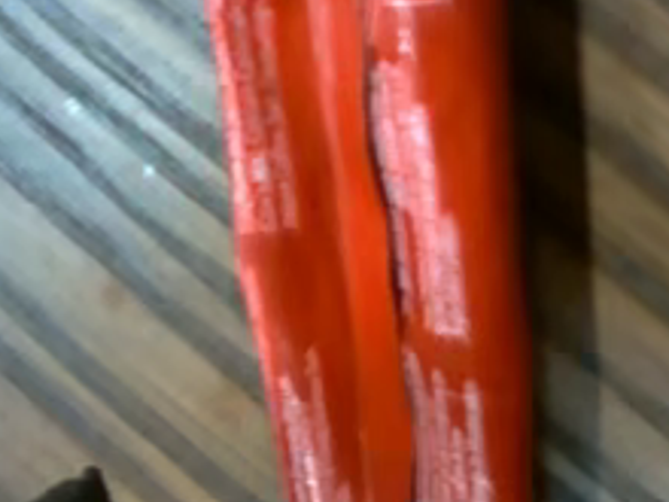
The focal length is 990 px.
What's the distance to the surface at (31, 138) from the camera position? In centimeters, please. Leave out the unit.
11.3

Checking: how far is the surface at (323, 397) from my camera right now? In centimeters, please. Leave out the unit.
9.5

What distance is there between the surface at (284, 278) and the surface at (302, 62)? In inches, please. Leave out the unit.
0.8

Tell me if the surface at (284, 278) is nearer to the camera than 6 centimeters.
No.

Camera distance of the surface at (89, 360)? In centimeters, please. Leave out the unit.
12.1

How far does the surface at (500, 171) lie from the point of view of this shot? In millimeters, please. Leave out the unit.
80

